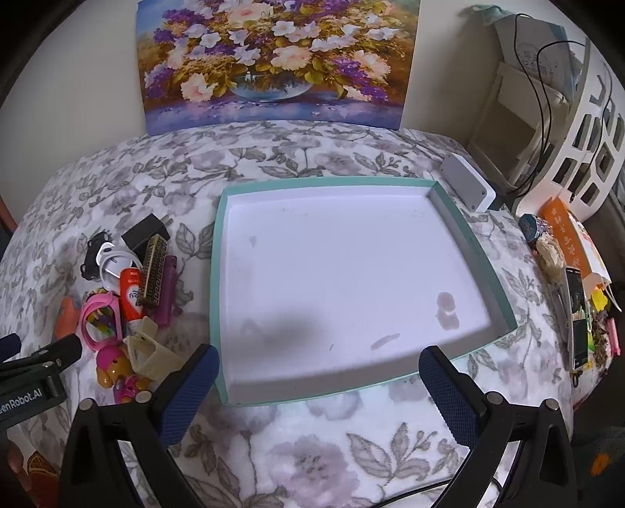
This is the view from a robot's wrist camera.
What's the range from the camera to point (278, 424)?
0.162 m

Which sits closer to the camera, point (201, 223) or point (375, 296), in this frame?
point (375, 296)

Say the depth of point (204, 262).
0.234 m

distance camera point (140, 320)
0.177 m

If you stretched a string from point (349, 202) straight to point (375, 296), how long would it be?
0.129 m

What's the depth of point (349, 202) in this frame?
0.290 m

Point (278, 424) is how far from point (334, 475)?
0.063 m

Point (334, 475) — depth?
0.141 m

